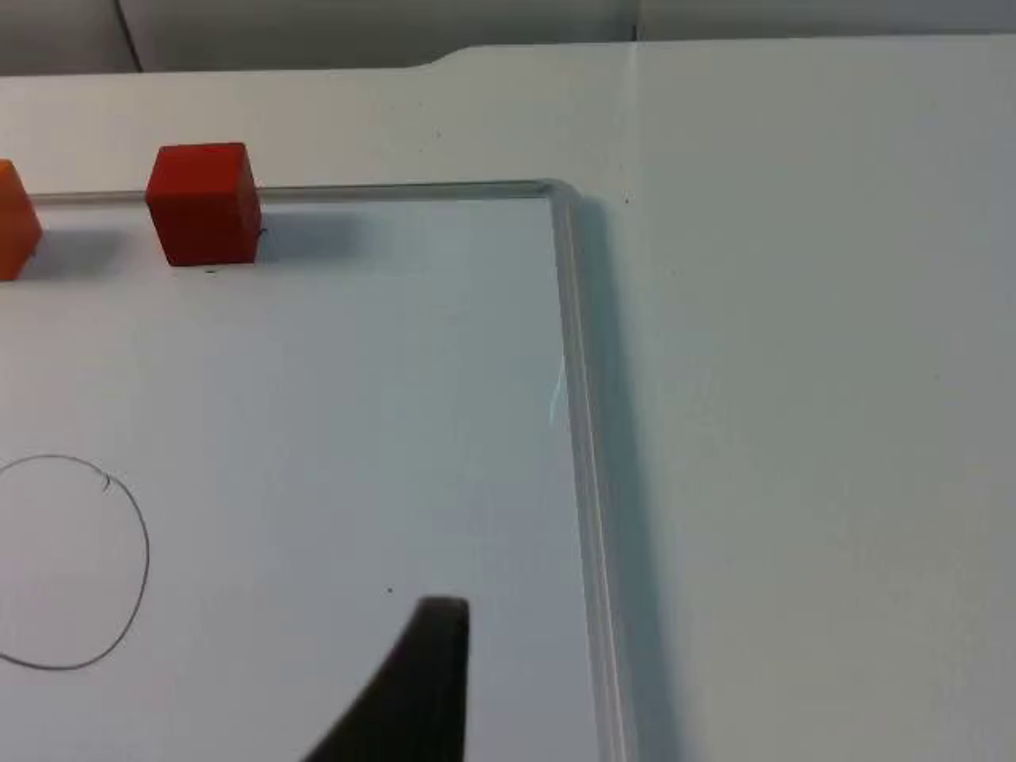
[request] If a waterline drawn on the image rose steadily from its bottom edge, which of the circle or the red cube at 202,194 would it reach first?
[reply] the circle
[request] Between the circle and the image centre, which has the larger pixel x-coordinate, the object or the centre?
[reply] the centre
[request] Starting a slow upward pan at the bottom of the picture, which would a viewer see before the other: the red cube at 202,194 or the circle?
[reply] the circle
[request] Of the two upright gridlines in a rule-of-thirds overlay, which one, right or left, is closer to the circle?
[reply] left
